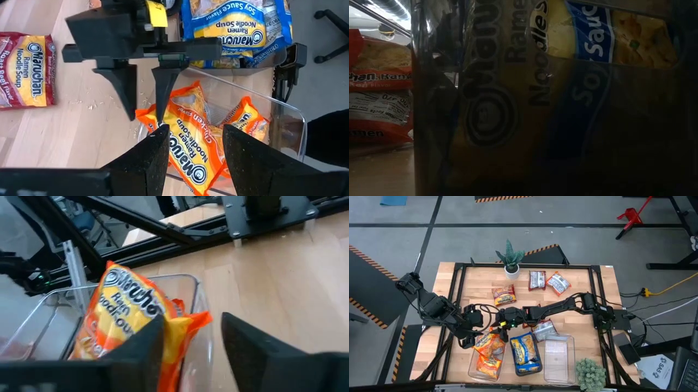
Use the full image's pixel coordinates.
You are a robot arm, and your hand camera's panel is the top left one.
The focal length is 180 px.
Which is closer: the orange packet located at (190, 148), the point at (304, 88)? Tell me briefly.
It's the orange packet located at (190, 148).
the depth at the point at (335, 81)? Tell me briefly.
It's 138.9 cm away.
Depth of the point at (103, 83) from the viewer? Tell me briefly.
About 35.9 cm.
